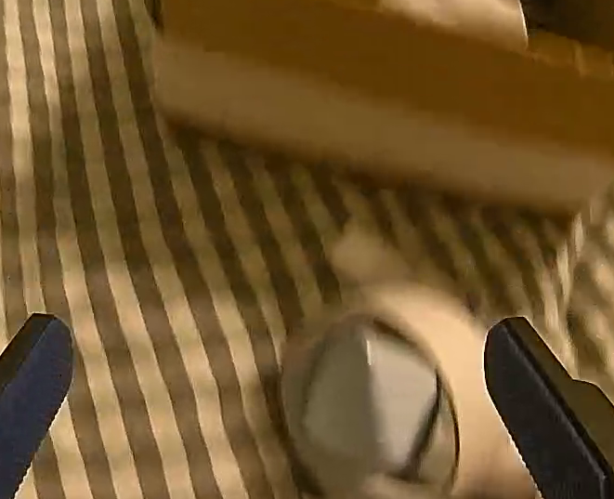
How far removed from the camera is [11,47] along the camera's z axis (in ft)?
0.790

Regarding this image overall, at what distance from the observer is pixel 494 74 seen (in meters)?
0.189

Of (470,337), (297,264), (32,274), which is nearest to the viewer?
(470,337)

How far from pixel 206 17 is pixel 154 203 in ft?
0.278

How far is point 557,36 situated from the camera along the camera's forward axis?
12.23 inches

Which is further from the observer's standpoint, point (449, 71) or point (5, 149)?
point (5, 149)

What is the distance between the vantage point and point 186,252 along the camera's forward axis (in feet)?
0.753

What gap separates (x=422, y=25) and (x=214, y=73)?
8.6cm

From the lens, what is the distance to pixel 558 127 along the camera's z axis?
0.206 meters

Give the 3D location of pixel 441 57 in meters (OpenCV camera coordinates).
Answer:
(0.047, -0.065, 0.186)

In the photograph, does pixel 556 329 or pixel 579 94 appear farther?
pixel 556 329

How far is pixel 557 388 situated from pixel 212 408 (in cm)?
14.3

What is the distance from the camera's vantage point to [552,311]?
0.245m

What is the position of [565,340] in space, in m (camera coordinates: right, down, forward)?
(0.116, 0.044, 0.239)

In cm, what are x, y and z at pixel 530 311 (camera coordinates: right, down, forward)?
(10.0, 3.0, 24.3)

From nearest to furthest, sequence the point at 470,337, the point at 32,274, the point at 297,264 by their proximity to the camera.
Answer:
the point at 470,337 < the point at 32,274 < the point at 297,264

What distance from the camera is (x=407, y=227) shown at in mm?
258

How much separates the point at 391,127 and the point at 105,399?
151 mm

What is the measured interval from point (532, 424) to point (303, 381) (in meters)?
0.127

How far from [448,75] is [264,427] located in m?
0.144

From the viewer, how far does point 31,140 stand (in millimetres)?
230

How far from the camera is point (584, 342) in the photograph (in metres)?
0.239
